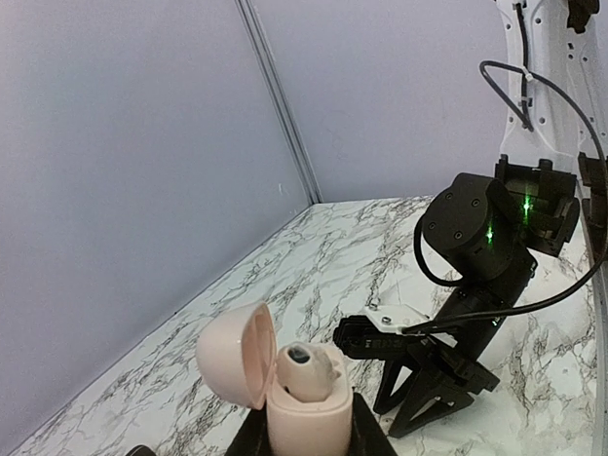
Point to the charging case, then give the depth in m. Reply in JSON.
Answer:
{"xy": [304, 410], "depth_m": 0.064}

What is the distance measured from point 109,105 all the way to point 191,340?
49.2 cm

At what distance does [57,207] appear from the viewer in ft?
1.606

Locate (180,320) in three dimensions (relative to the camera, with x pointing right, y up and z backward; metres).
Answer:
(-0.247, -0.183, -0.609)

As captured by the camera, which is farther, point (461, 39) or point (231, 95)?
point (231, 95)

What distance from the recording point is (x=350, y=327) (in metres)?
0.229

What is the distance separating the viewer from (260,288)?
617 millimetres

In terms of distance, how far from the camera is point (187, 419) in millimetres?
358

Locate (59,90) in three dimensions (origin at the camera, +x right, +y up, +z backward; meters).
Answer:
(-0.473, 0.270, -0.478)

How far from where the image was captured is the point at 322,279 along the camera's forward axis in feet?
1.891

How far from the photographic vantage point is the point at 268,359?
8.1 centimetres

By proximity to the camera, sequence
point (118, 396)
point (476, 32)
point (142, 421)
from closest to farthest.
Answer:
point (142, 421) → point (118, 396) → point (476, 32)

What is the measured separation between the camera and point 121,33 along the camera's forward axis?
561 millimetres

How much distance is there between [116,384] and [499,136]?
910mm

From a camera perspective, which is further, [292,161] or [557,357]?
[292,161]

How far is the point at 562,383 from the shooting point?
224 millimetres

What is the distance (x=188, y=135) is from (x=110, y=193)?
23.0 cm

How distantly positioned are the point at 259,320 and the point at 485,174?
0.752 meters
